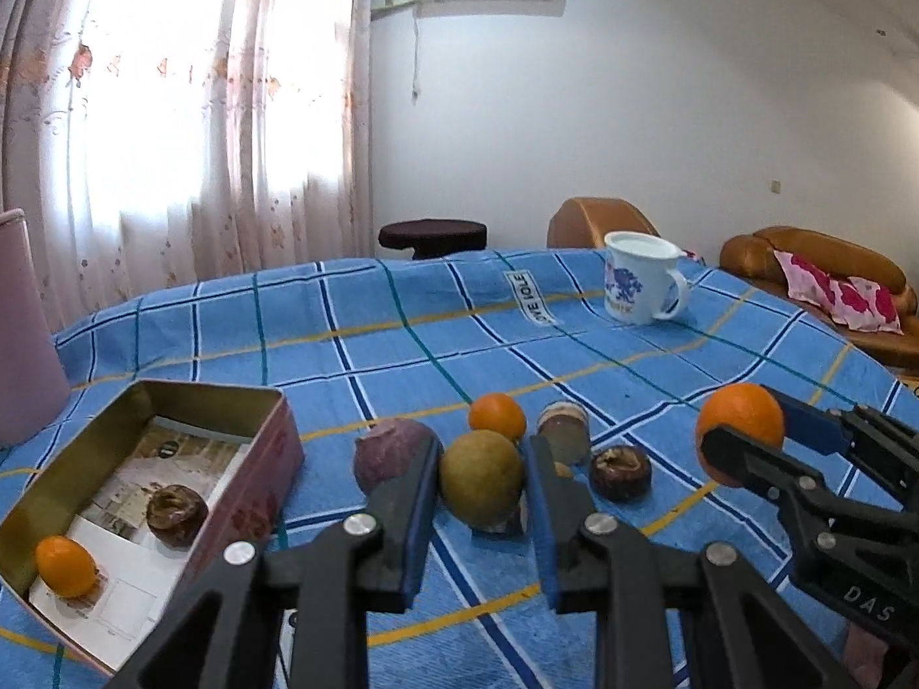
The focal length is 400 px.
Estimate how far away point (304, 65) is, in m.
1.45
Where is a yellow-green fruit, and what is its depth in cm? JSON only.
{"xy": [479, 471], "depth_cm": 10.6}
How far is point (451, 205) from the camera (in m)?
2.48
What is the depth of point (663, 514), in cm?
19.9
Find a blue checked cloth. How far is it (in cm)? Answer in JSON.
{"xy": [359, 340], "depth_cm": 39.2}
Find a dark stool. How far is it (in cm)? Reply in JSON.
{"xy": [432, 237], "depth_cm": 203.5}
